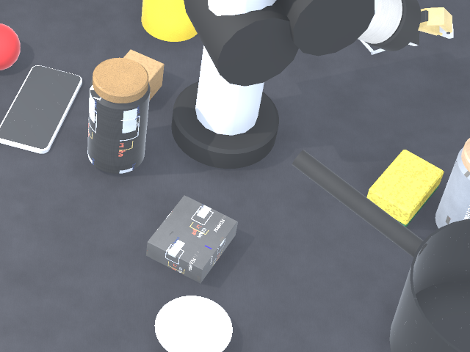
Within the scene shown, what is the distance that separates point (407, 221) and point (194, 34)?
41.4 centimetres

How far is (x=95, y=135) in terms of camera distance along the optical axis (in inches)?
55.86

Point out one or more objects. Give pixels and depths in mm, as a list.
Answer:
- jar [118,115]: 1380 mm
- box [192,239]: 1374 mm

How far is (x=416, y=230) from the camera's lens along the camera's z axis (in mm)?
1459

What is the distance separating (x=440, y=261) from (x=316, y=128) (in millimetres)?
280

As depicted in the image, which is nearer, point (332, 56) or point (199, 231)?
point (199, 231)

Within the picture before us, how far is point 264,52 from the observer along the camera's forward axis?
1363 millimetres

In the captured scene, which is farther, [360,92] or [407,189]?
[360,92]

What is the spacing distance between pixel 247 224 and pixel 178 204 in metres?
0.090

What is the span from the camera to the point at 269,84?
1.601 metres

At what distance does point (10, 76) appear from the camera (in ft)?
5.096

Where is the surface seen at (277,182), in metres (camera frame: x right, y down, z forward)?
(0.053, 0.009, 1.484)

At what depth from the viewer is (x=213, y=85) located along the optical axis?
1.428 metres

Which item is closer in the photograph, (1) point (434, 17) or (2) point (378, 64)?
(1) point (434, 17)

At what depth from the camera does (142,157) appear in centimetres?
146.9

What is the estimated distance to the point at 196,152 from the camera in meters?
1.478

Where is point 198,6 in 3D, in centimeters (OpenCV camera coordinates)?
(-4.2, -19.6, 137.6)

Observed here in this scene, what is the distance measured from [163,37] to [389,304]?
505 millimetres
